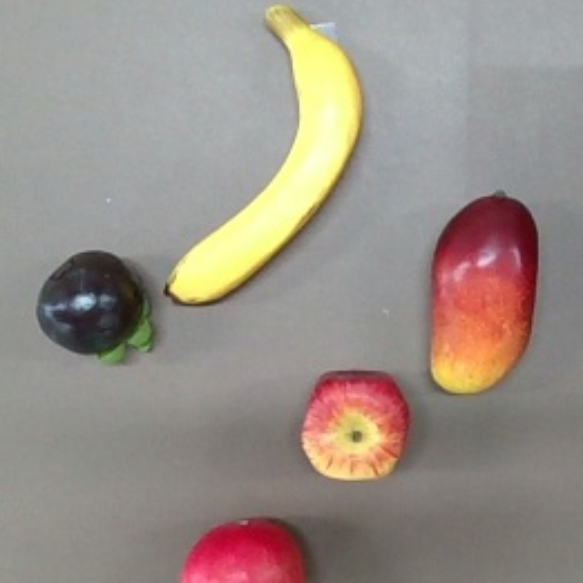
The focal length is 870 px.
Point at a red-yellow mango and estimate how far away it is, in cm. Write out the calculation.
Pixel: (481, 293)
Edges: (483, 197), (483, 389)
Size in the image = 389 - 197 = 192 px
Real size ≈ 11.4 cm
Depth = focal length * real size / size in the image = 870 * 11.4 / 192 = 51.7 cm
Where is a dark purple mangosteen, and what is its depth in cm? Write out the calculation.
Pixel: (92, 307)
Edges: (36, 307), (150, 307)
Size in the image = 150 - 36 = 114 px
Real size ≈ 6.5 cm
Depth = focal length * real size / size in the image = 870 * 6.5 / 114 = 49.6 cm
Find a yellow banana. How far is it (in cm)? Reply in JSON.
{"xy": [287, 175], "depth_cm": 51.7}
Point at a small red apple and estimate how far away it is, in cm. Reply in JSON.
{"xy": [356, 425], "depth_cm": 50.3}
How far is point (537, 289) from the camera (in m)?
0.520
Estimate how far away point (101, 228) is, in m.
0.547
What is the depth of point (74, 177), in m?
0.543
